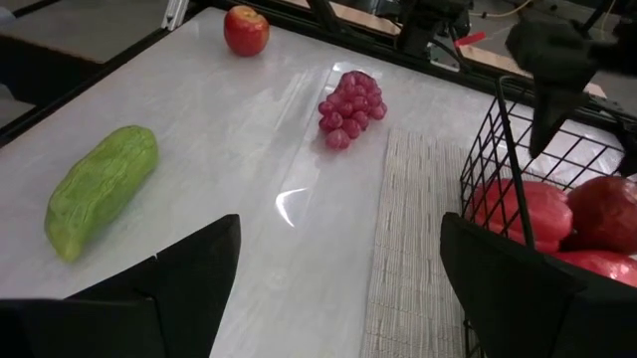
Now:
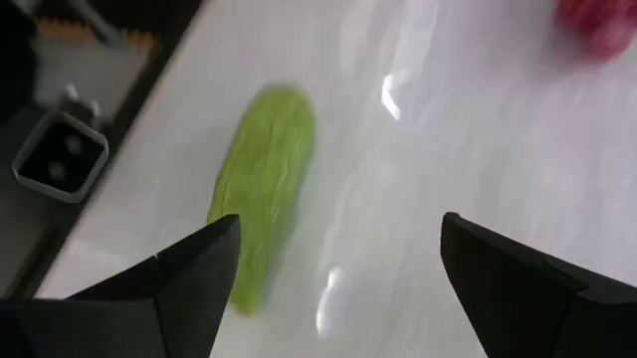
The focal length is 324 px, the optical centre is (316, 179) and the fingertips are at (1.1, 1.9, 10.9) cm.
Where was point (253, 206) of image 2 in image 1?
[94, 181]
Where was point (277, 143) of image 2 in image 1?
[123, 154]
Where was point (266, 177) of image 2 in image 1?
[109, 168]
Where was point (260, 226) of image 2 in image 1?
[95, 193]
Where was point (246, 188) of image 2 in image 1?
[92, 171]
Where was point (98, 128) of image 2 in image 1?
out of view
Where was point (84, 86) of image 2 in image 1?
out of view
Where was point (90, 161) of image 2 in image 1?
out of view
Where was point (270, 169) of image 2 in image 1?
[113, 166]
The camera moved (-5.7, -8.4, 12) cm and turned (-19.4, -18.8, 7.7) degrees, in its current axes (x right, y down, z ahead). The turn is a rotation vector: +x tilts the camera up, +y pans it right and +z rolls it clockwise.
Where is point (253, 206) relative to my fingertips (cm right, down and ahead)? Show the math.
Match in image 1: (94, 181)
Lens distortion: small
Without the rotation = (94, 181) rotated by (19.4, 18.8, -7.7) degrees = (215, 95)
Shift in y = 95 - 206 = -111 px
Pixels from centre = 95 - 179 = -84 px
Depth = (focal length * move down - pixels from centre * move ahead) / shift = (324 * (-8.4) - (-84) * 12) / (-111) = (-2721.6 - (-1008)) / (-111) = -1713.6 / (-111) = 15.4 cm
Right of the camera = (x - centre x) * depth / focal length = (253 - 316) * 15.4 / 324 = -3.0 cm
Down from the camera = (y - centre y) * depth / focal length = (206 - 179) * 15.4 / 324 = 1.3 cm
Offset = (right, down, depth) - fingertips = (-3.0, 1.3, 15.4) - (1.1, 1.9, 10.9) = (-4.1, -0.6, 4.5) cm
Between the fingers? no
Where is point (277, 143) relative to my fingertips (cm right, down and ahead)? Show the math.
Match in image 1: (123, 154)
Lens distortion: small
Without the rotation = (123, 154) rotated by (19.4, 18.8, -7.7) degrees = (231, 65)
Shift in y = 65 - 143 = -78 px
Pixels from centre = 65 - 179 = -114 px
Depth = (focal length * move down - pixels from centre * move ahead) / shift = (324 * (-8.4) - (-114) * 12) / (-78) = (-2721.6 - (-1368)) / (-78) = -1353.6 / (-78) = 17.4 cm
Right of the camera = (x - centre x) * depth / focal length = (277 - 316) * 17.4 / 324 = -2.1 cm
Down from the camera = (y - centre y) * depth / focal length = (143 - 179) * 17.4 / 324 = -1.9 cm
Offset = (right, down, depth) - fingertips = (-2.1, -1.9, 17.4) - (1.1, 1.9, 10.9) = (-3.2, -3.8, 6.5) cm
Between the fingers? no
